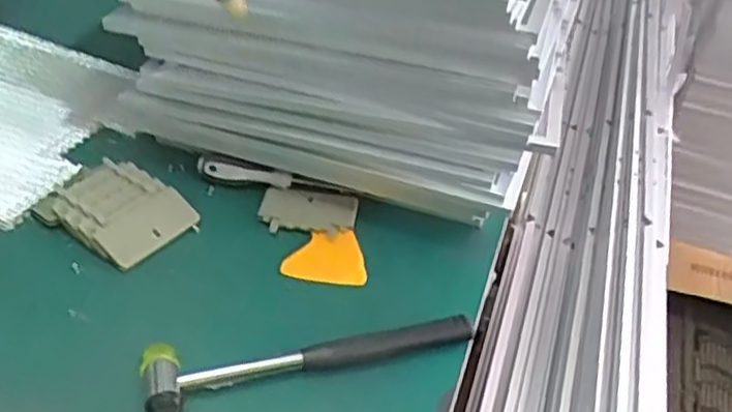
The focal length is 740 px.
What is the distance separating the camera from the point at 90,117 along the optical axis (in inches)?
29.71

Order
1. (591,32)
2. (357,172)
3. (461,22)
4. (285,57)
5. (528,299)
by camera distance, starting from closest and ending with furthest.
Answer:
(461,22) < (285,57) < (357,172) < (528,299) < (591,32)

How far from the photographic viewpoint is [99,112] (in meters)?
0.765

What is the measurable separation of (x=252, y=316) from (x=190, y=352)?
58mm

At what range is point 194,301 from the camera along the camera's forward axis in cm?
60.4

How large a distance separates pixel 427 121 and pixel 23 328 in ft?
1.194

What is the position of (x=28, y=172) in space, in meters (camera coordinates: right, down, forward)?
(-0.309, -0.031, 0.677)

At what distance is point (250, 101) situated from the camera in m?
0.605

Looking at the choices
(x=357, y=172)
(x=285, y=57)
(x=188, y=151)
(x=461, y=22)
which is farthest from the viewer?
(x=188, y=151)

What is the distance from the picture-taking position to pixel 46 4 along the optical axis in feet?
2.483

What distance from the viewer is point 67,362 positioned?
1.942 ft

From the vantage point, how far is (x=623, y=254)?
0.950 m

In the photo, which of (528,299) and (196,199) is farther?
(528,299)

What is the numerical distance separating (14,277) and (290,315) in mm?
227

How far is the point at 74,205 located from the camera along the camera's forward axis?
0.630 meters

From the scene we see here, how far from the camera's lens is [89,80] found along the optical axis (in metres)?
0.808

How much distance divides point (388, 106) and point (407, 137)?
0.032m

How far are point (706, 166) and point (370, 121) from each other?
3.948 ft

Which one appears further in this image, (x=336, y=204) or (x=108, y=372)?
(x=336, y=204)

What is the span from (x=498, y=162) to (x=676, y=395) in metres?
0.693

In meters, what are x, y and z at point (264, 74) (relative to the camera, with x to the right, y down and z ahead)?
(-0.081, -0.104, 0.584)

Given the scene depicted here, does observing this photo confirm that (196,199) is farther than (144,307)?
Yes

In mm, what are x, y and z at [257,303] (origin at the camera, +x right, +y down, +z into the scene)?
(-89, 81, 609)
